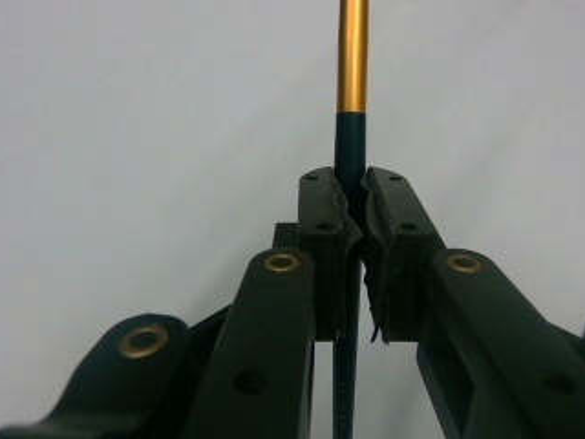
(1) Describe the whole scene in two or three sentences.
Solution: A black two-fingered gripper with brass-coloured rings at its joints is holding a thin, upright stick-like object. The object has a gold section at the top and a dark section below it. Behind them is a plain, light grey background.
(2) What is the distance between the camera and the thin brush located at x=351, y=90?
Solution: 8.6 cm
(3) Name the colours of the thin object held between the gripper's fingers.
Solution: Gold and dark teal
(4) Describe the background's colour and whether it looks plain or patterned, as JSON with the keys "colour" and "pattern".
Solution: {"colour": "light grey", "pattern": "plain"}
